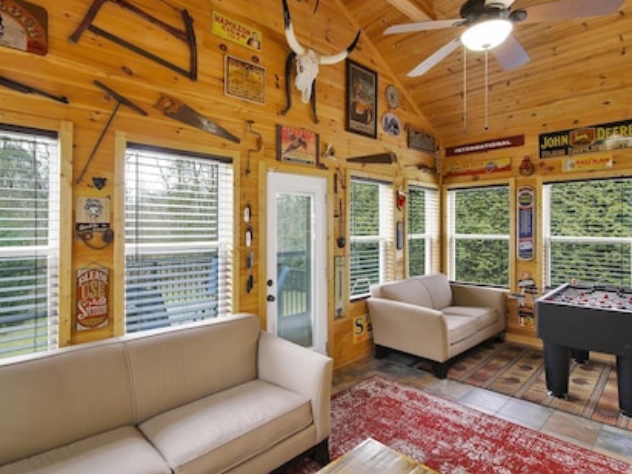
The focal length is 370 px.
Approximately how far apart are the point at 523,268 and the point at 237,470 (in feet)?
14.4

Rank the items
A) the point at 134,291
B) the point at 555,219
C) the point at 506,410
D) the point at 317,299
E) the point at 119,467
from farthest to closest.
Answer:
the point at 555,219, the point at 317,299, the point at 506,410, the point at 134,291, the point at 119,467

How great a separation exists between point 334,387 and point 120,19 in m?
3.45

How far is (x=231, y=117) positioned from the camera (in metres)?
3.05

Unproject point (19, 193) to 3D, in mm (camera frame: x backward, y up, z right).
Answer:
(-2083, 261, -1760)

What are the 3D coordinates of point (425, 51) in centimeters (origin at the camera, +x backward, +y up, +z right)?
(-424, 212, 123)

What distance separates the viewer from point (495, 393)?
350 centimetres

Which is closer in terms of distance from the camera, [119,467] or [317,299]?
[119,467]

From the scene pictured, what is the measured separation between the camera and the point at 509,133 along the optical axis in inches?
196

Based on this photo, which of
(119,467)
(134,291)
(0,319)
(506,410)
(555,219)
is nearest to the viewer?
(119,467)

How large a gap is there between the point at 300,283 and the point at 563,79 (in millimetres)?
3632

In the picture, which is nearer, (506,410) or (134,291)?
(134,291)

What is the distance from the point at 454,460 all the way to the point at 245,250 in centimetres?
211

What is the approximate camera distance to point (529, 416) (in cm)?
311

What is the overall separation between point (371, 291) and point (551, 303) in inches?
68.7

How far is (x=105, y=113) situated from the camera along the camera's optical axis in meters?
2.36

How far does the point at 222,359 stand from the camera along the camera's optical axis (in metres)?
2.51

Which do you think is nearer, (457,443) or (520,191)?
(457,443)

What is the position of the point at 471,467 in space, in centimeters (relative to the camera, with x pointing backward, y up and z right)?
(-242, -144, 96)

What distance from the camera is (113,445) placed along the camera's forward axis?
1809mm

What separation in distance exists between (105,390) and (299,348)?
1.18 m

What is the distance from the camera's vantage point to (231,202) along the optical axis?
120 inches

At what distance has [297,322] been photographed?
3.70 m
